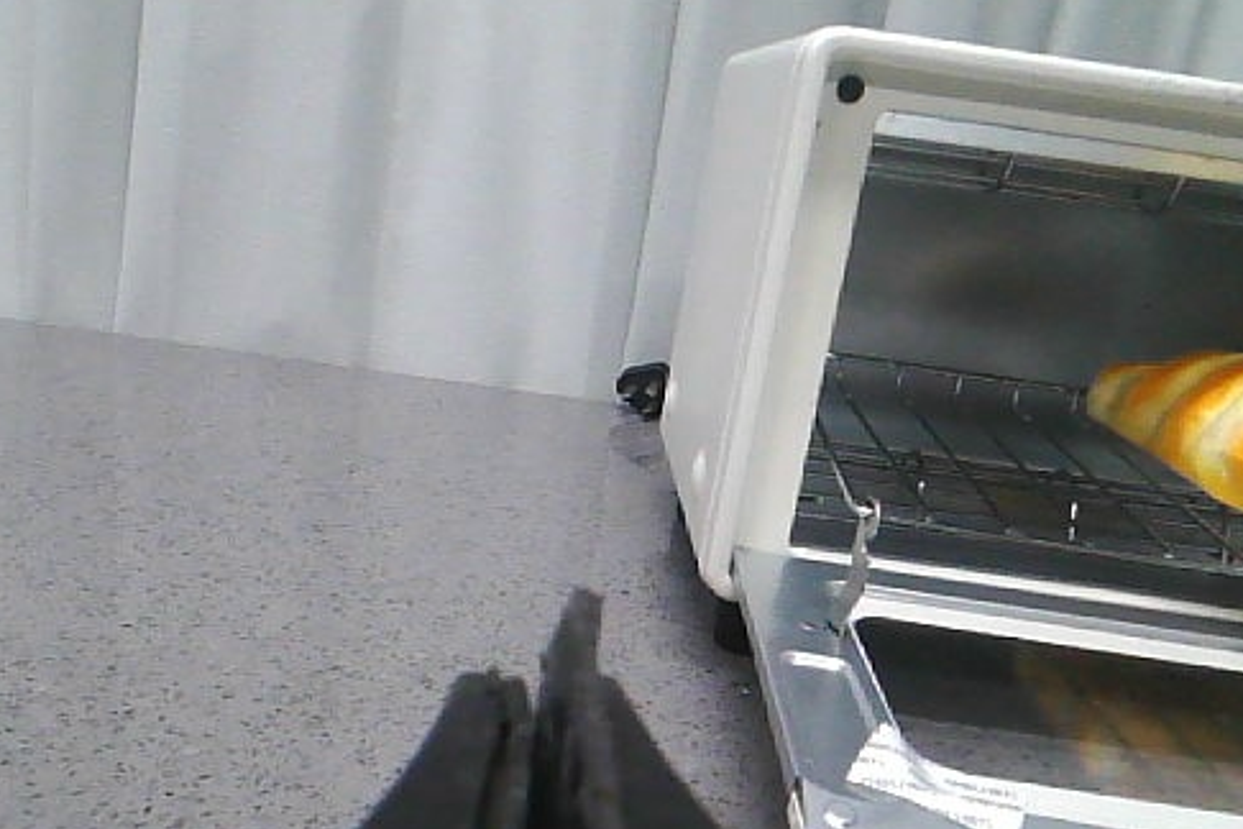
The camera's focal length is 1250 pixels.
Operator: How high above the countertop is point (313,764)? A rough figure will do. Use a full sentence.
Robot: Relative to the countertop, the height of point (313,764) is 0 cm.
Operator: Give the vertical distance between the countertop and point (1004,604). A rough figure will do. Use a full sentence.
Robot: Measured up from the countertop, point (1004,604) is at 4 cm.
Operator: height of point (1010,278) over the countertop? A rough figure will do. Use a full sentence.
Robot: Relative to the countertop, the height of point (1010,278) is 12 cm.
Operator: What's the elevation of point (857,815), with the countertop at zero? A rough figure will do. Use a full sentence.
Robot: Relative to the countertop, the height of point (857,815) is 4 cm.
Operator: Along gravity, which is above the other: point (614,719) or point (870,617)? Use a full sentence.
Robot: Of point (614,719) and point (870,617), point (614,719) is higher.
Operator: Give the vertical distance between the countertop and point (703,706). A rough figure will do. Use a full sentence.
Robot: Measured up from the countertop, point (703,706) is at 0 cm.
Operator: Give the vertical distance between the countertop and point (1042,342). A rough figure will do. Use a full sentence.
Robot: Measured up from the countertop, point (1042,342) is at 10 cm.
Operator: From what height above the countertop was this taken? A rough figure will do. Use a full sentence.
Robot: The lens's height over the countertop is 17 cm.
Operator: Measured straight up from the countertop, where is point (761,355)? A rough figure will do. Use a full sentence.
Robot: Point (761,355) is 11 cm above the countertop.
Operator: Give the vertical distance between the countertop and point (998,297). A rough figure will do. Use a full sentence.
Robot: Measured up from the countertop, point (998,297) is at 11 cm.
